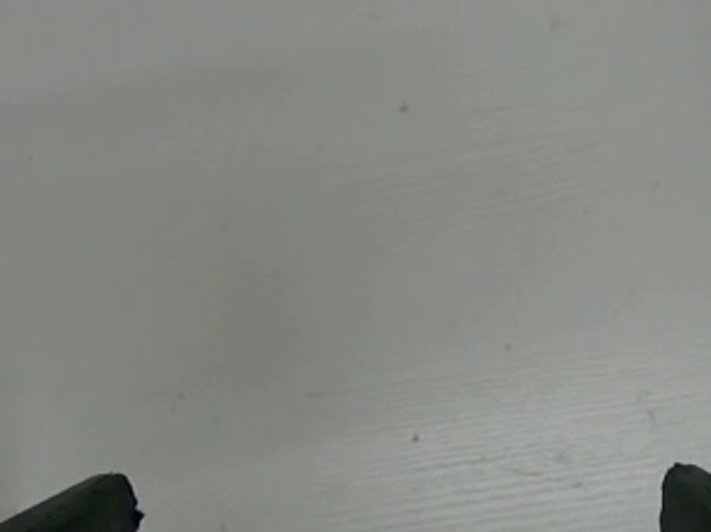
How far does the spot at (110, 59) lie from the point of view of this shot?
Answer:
About 18.1 inches.
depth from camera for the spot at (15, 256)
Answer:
About 16.8 inches.
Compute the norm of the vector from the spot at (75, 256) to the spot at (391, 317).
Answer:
About 5.7 inches.
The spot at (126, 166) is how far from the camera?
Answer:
About 17.2 inches.
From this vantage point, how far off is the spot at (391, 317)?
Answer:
About 15.7 inches.
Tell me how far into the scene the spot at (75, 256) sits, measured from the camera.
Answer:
About 16.7 inches.
